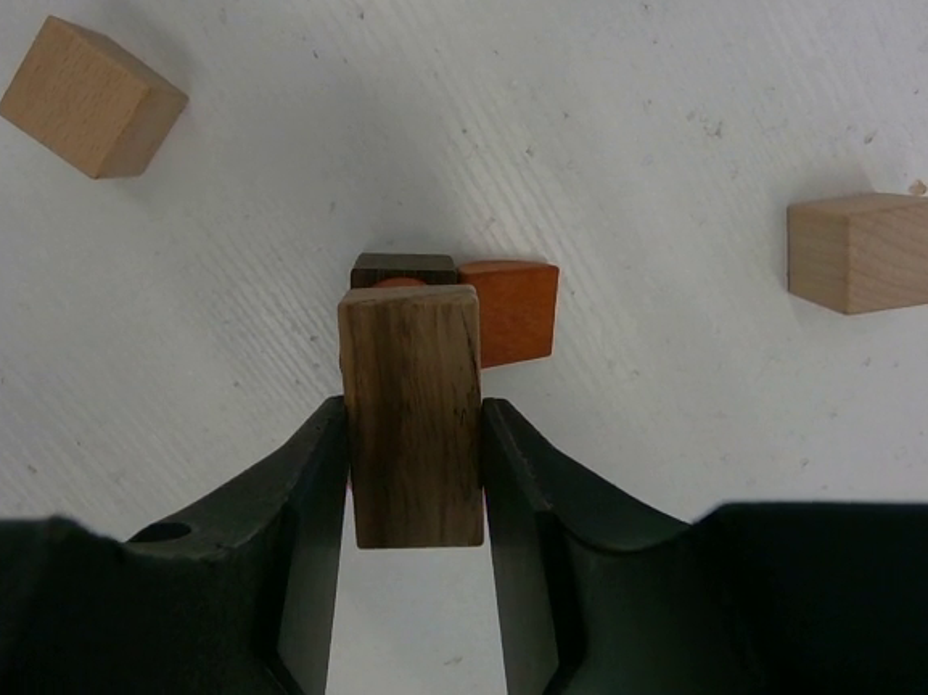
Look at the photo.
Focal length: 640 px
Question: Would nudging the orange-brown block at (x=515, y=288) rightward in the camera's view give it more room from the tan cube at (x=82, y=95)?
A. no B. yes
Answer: B

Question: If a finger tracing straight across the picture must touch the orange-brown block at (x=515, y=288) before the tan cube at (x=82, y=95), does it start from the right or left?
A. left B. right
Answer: B

